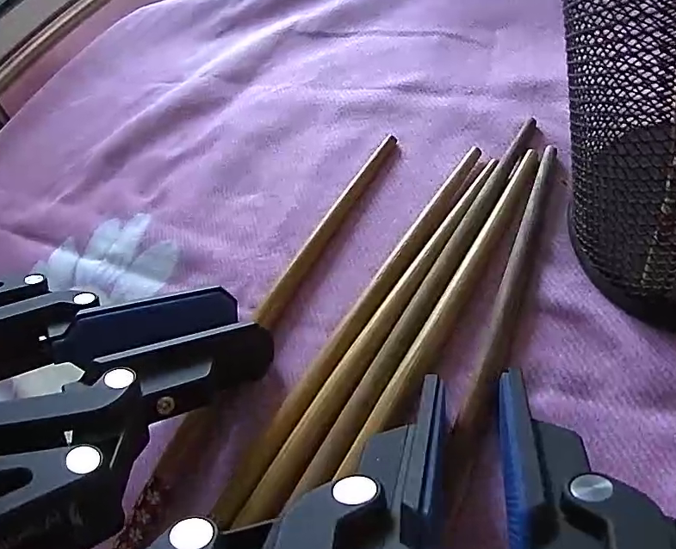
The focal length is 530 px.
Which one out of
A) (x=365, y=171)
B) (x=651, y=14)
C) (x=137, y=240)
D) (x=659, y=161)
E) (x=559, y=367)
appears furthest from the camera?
(x=137, y=240)

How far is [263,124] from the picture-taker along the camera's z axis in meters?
0.230

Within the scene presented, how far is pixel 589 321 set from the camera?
121mm

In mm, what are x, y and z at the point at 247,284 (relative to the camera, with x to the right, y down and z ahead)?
(-30, 3, 173)

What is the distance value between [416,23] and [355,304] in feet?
0.540

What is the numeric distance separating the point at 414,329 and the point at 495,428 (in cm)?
3.5

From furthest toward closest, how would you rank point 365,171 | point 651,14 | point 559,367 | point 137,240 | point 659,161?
point 137,240 → point 365,171 → point 559,367 → point 659,161 → point 651,14

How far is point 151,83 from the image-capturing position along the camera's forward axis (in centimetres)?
31.5

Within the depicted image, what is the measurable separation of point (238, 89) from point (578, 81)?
8.11 inches

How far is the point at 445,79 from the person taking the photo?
20.6 centimetres

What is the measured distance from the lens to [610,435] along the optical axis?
10.3 cm

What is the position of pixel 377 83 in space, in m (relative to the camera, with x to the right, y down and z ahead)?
(0.015, -0.083, 0.220)

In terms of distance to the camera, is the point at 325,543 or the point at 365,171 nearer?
the point at 325,543

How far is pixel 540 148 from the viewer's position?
0.538ft

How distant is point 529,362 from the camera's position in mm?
122

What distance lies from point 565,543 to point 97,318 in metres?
0.129

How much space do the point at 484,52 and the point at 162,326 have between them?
6.73 inches

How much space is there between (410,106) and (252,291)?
0.097 metres

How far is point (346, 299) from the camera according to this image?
6.12 inches

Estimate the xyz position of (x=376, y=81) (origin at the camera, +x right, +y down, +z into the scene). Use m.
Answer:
(0.014, -0.085, 0.222)

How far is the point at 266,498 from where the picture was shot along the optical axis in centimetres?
12.3

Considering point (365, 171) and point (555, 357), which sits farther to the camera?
point (365, 171)
